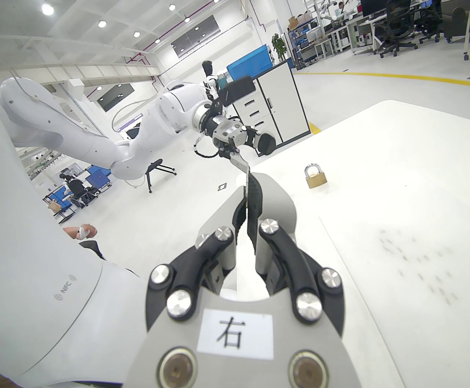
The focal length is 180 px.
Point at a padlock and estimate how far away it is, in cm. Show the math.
Pixel: (315, 177)
Opposite edges: (305, 178), (322, 171)
Apparent span = sqrt((322 - 305)^2 + (178 - 171)^2) = 18 px
Actual span: about 4.1 cm
Depth = focal length * actual span / apparent span = 180 * 4.1 / 18 = 41.0 cm
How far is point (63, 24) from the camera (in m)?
3.192
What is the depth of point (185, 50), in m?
5.579
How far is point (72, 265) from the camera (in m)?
0.255
